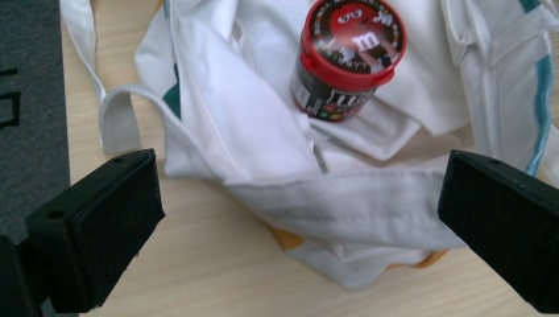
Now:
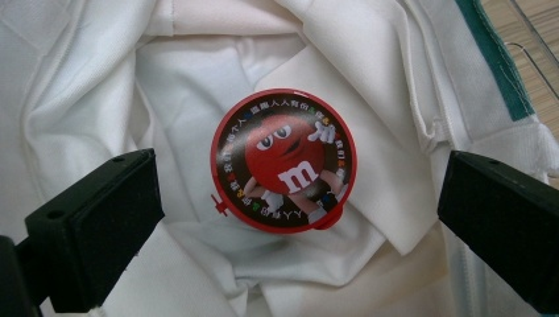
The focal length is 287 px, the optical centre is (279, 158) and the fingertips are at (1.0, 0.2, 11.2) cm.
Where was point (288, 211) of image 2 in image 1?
[357, 63]
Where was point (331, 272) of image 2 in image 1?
[376, 148]
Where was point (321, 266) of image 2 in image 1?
[368, 140]
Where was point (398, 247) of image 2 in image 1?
[431, 129]
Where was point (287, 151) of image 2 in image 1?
[359, 25]
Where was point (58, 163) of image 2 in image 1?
[191, 32]
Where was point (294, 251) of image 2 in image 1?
[350, 123]
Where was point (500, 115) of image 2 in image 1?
[516, 13]
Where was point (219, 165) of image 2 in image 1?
[311, 30]
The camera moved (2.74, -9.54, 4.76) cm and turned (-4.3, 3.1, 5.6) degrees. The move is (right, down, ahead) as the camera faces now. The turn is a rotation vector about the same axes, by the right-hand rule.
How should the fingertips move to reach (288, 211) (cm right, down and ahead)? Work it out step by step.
Same point in image 1: (357, 63)
Lens distortion: small
Without the rotation = (357, 63) rotated by (4.3, -3.1, -5.6) degrees = (332, 33)
Shift in y = 33 - 211 = -178 px
Pixels from centre = 33 - 158 = -125 px
Depth = (focal length · move down - pixels from centre · move ahead) / shift = (287 · (-9.54) - (-125) · 4.76) / (-178) = (-2737.98 - (-595)) / (-178) = -2142.98 / (-178) = 12.0 cm
Right of the camera = (x - centre x) · depth / focal length = (288 - 279) · 12.0 / 287 = 0.4 cm
Down from the camera = (y - centre y) · depth / focal length = (211 - 158) · 12.0 / 287 = 2.2 cm
From the fingertips = (right, down, depth) - fingertips = (0.4, 2.2, 12.0) - (1.0, 0.2, 11.2) = (-0.6, 2.0, 0.8) cm
Would the fingertips close on that exact spot? no
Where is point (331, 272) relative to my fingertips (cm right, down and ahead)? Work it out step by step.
Same point in image 1: (376, 148)
Lens distortion: small
Without the rotation = (376, 148) rotated by (4.3, -3.1, -5.6) degrees = (357, 118)
Shift in y = 118 - 272 = -154 px
Pixels from centre = 118 - 158 = -40 px
Depth = (focal length · move down - pixels from centre · move ahead) / shift = (287 · (-9.54) - (-40) · 4.76) / (-154) = (-2737.98 - (-190.4)) / (-154) = -2547.58 / (-154) = 16.5 cm
Right of the camera = (x - centre x) · depth / focal length = (331 - 279) · 16.5 / 287 = 3.0 cm
Down from the camera = (y - centre y) · depth / focal length = (272 - 158) · 16.5 / 287 = 6.6 cm
From the fingertips = (right, down, depth) - fingertips = (3.0, 6.6, 16.5) - (1.0, 0.2, 11.2) = (2.0, 6.4, 5.3) cm
Would the fingertips close on that exact spot? no
